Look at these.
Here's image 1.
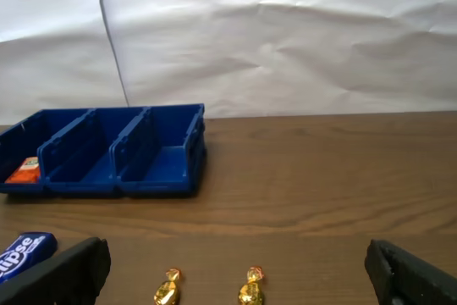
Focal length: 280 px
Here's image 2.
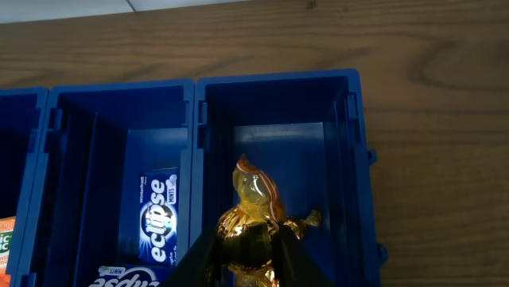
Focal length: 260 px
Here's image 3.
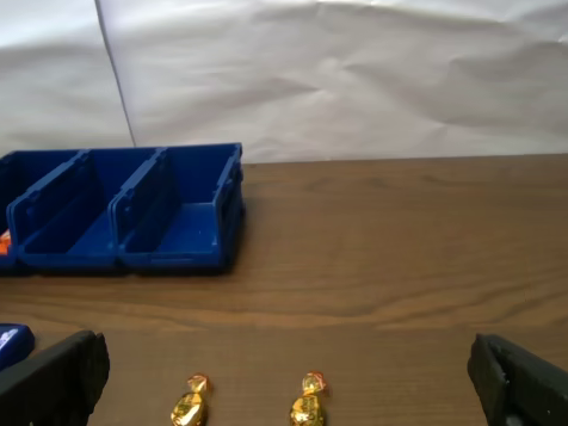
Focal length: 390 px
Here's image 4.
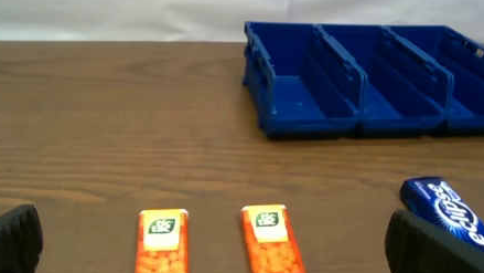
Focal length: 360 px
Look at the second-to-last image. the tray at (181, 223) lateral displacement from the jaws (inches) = left by 6
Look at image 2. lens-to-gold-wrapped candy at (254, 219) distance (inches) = 4
